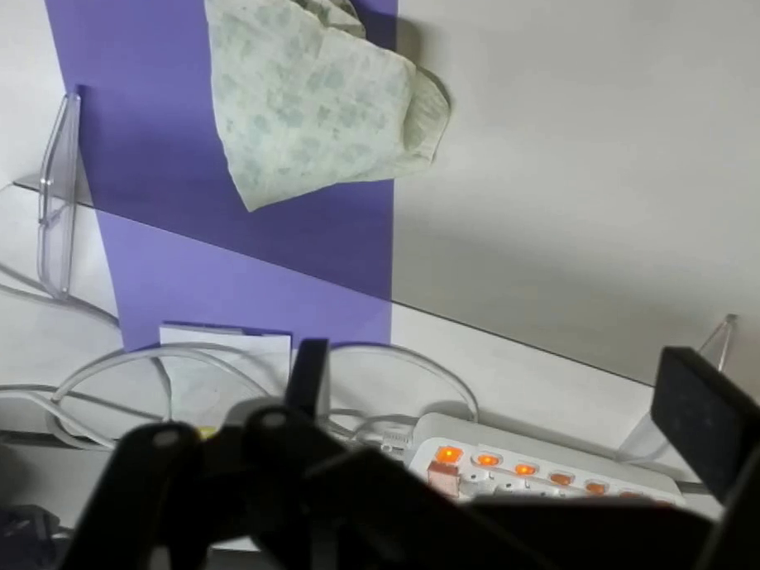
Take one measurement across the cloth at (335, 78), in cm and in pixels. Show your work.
Physical size ≈ 14.9 cm
Edge pixels: (213, 106), (411, 61)
Size in pixels = √((411 - 213)² + (106 - 61)²) = 203 px
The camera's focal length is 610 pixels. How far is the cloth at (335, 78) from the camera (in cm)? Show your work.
Depth = focal length × physical size / size in pixels = 610 × 14.9 / 203 = 44.8 cm
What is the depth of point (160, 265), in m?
0.55
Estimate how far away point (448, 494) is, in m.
0.64
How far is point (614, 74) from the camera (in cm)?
47.1
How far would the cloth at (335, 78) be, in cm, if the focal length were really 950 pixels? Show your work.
Depth = focal length × physical size / size in pixels = 950 × 14.9 / 203 = 69.7 cm
